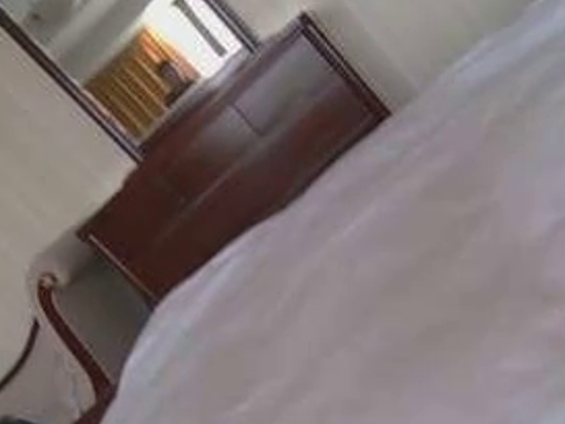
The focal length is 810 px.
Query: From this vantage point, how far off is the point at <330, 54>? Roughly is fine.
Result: Somewhere near 114 in.
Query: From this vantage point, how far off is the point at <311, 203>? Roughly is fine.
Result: Somewhere near 51 in.
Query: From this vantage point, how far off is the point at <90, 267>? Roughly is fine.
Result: Somewhere near 123 in.
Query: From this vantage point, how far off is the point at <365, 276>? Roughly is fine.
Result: Somewhere near 30 in.
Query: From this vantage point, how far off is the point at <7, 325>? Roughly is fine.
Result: Somewhere near 146 in.
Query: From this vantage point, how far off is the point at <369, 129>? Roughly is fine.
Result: Somewhere near 116 in.
